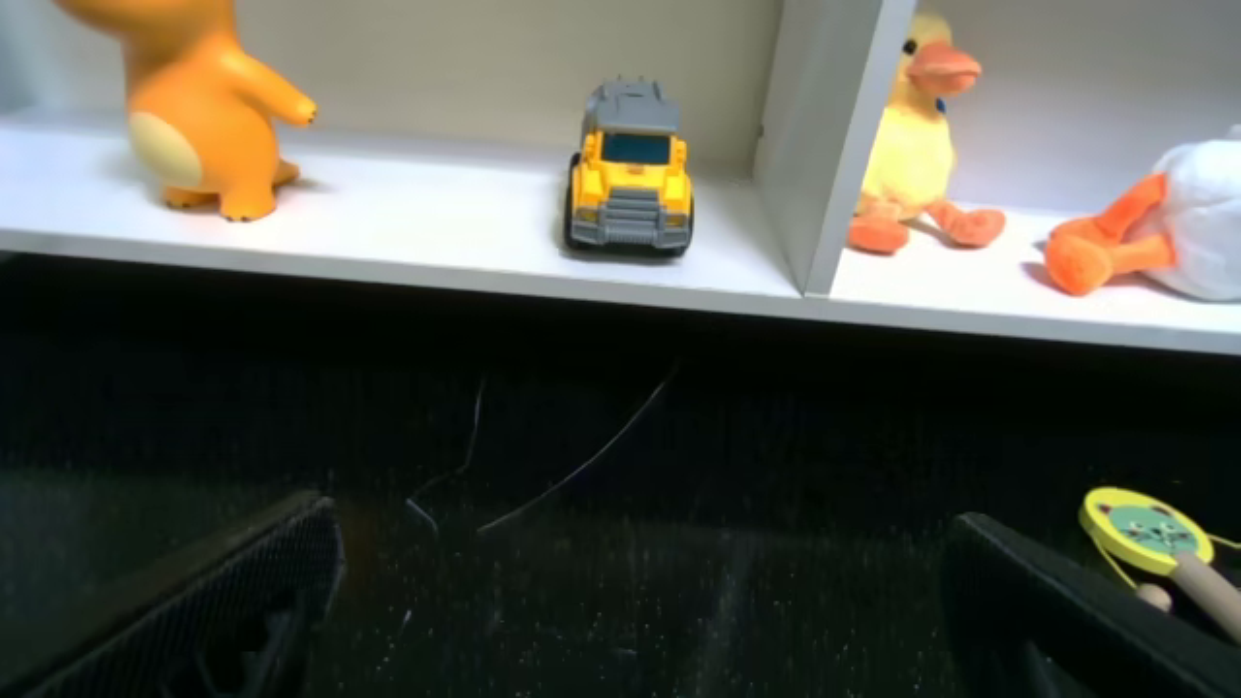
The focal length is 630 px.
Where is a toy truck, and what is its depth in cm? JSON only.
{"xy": [631, 190], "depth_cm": 28.1}
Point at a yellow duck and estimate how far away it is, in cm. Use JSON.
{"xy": [912, 165], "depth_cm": 34.1}
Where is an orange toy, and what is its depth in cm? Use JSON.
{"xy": [204, 95], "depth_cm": 28.5}
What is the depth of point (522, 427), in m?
0.343
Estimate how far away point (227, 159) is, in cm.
29.8
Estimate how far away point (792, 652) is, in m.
0.243
